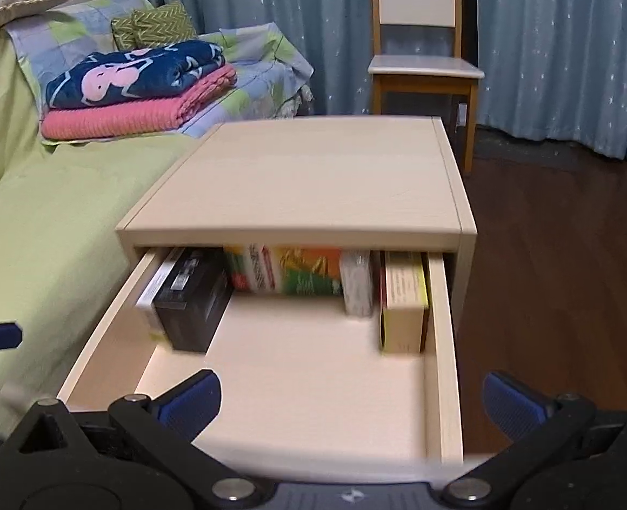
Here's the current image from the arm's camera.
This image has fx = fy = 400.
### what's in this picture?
A pale wood table with its drawer pulled out and several boxes inside, next to a sofa with folded blankets and a chair in front of blue curtains.

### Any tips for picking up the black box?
Grip it gently by its sides.

### Of the two, the spot at pixel 26,363 and the spot at pixel 331,60, which is closest to the camera?
spot at pixel 26,363

### please estimate depth for the spot at pixel 264,229
In millimetres, please. Just the number.
399

### How far does the drawer seen at 307,378 lie from the point of view of this shot? In millimetres, please. Just the number.
395

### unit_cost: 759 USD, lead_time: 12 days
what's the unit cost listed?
759 USD

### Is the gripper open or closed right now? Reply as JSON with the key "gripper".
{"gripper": "open"}

### The spot at pixel 50,140 further away than the spot at pixel 568,219? (Y/N)
N.

